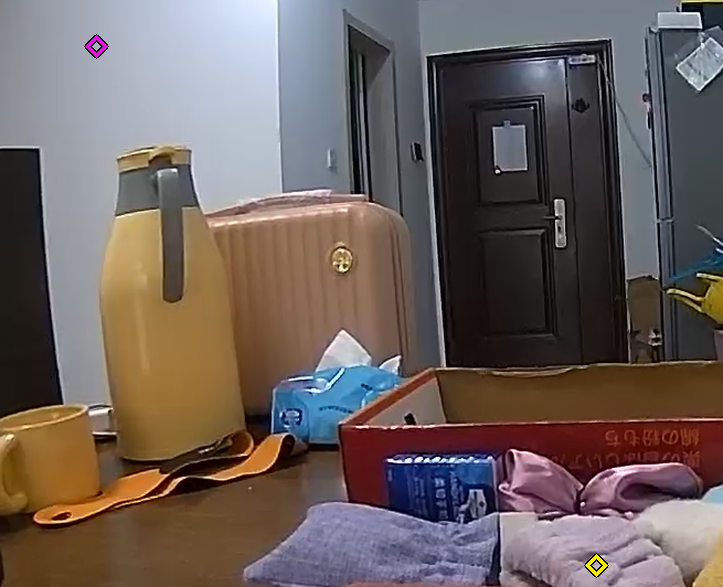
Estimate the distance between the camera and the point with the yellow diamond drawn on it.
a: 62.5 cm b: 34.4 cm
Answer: b
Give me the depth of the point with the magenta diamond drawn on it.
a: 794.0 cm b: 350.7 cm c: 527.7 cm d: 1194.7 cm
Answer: b
